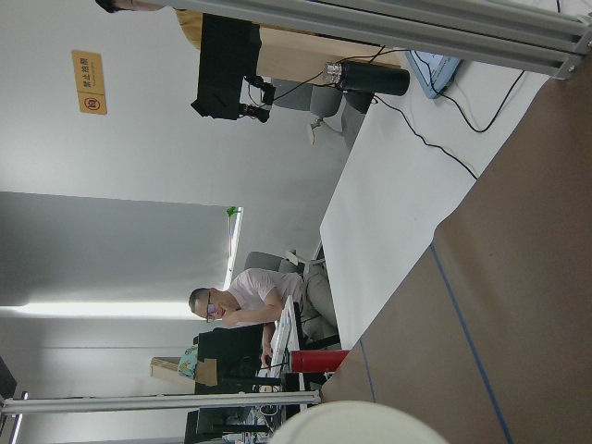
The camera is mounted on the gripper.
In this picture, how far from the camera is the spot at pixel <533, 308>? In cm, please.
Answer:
~55.9 cm
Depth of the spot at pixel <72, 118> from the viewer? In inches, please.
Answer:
~104.2 in
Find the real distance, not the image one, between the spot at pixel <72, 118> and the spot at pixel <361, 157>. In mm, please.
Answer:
~2059 mm
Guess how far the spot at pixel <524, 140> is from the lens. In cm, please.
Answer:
~58.8 cm
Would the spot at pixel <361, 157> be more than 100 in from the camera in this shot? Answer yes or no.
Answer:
No
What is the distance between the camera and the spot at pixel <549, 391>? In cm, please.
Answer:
~52.6 cm
